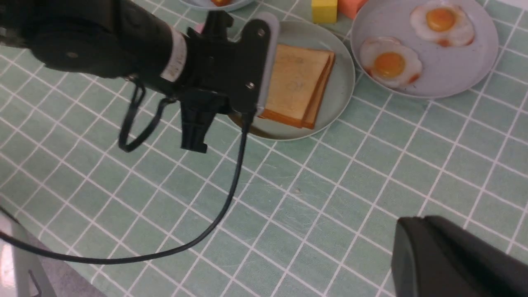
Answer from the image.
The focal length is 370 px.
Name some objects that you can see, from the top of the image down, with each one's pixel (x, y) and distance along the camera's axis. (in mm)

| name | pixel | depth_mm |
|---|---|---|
| fried egg | [443, 23] | 509 |
| fried egg | [394, 64] | 497 |
| gray plate | [446, 71] | 492 |
| toast slice | [297, 75] | 471 |
| gray plate | [339, 90] | 500 |
| toast slice | [309, 122] | 468 |

